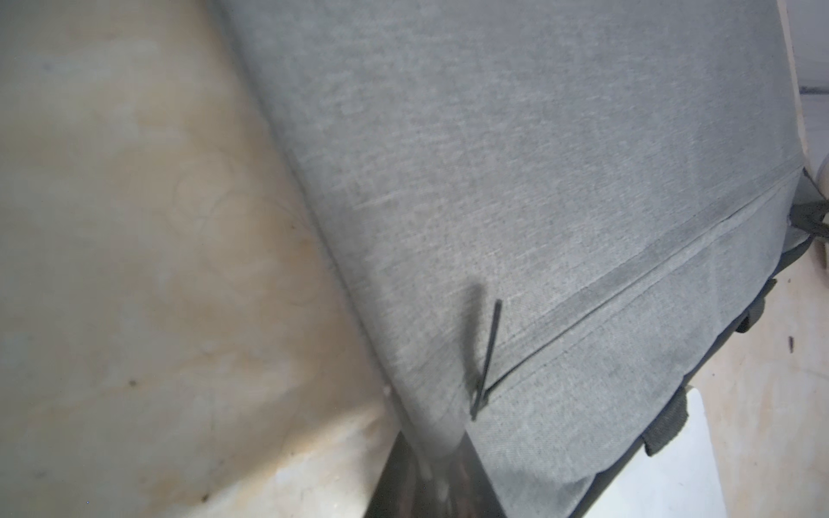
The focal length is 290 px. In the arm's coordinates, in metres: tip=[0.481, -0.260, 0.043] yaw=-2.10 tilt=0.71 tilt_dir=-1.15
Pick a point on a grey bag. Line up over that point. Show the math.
Grey bag: pixel (554, 157)
Spot straight below the gripper: (395, 407)
Offset right in the picture ≈ 0.048 m
Offset up in the picture ≈ 0.090 m
Picture right, in the arm's axes = (cos(yaw), sin(yaw)) = (cos(-2.10), sin(-2.10)) = (-0.505, -0.863)
Picture up, in the arm's axes = (-sin(yaw), cos(yaw)) = (0.863, -0.505)
Move = offset right × picture right + offset up × picture up = 0.048 × (-0.505, -0.863) + 0.090 × (0.863, -0.505) = (0.053, -0.087) m
New position = tip + move = (0.481, -0.260) + (0.053, -0.087) = (0.534, -0.347) m
Length of the move = √(0.053² + (-0.087)²) = 0.102 m
Already lined up (within 0.02 m)? 0.102 ≥ 0.02, so no
